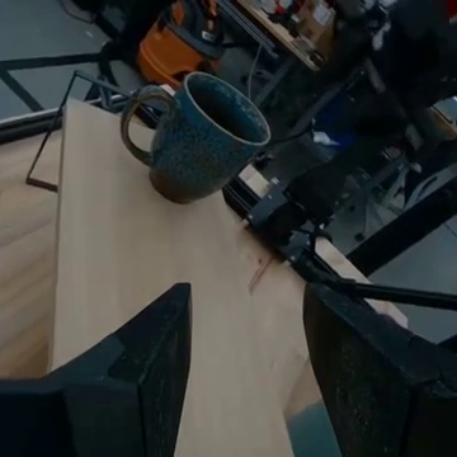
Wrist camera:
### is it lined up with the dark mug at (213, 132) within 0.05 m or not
Yep

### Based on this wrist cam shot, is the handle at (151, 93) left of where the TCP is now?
Yep

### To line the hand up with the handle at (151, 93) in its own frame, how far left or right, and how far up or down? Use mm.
left 67, then up 47

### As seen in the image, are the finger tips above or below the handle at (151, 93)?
Below

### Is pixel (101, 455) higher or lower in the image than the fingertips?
Lower

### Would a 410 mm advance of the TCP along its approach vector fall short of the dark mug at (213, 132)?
Nope

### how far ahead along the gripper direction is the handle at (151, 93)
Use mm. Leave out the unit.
285

